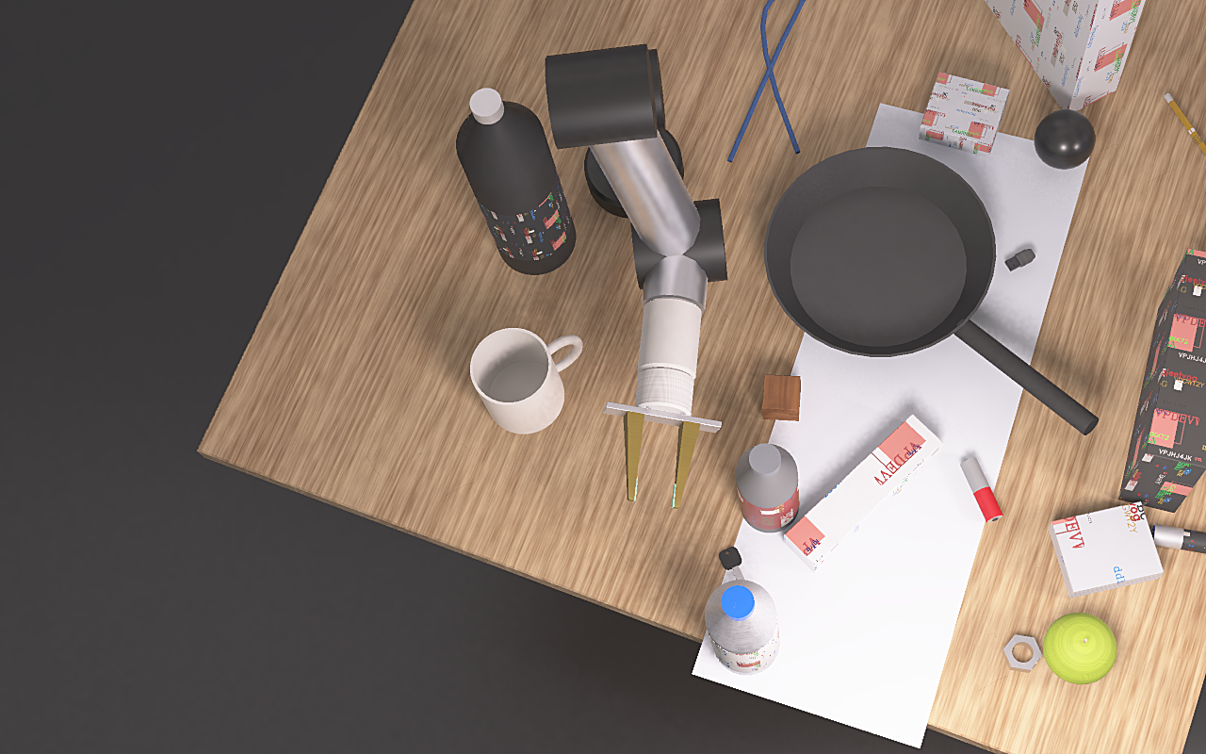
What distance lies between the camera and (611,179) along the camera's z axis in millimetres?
1604

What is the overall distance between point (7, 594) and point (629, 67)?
5.714 feet

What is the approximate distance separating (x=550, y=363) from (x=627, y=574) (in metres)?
0.230

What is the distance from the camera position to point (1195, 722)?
2507mm

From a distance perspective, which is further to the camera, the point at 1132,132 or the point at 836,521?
the point at 1132,132

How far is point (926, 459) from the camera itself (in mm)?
1741

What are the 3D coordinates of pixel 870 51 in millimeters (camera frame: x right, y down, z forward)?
(299, -365, 1940)

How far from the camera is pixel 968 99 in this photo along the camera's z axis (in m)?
1.872

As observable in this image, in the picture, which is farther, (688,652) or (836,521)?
(688,652)

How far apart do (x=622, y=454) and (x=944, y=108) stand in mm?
513

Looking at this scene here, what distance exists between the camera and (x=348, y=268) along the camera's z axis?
1926 millimetres

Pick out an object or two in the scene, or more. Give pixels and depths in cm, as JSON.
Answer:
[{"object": "box", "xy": [863, 493], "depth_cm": 173.4}, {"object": "block", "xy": [781, 398], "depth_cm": 177.6}]

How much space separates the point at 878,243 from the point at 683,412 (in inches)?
13.38

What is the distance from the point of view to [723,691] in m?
2.603

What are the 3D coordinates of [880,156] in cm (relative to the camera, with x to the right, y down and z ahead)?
(29.7, -23.6, 185.4)

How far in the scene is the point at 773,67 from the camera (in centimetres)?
194.4

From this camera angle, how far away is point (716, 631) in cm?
159.7

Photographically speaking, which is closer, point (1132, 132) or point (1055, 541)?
point (1055, 541)
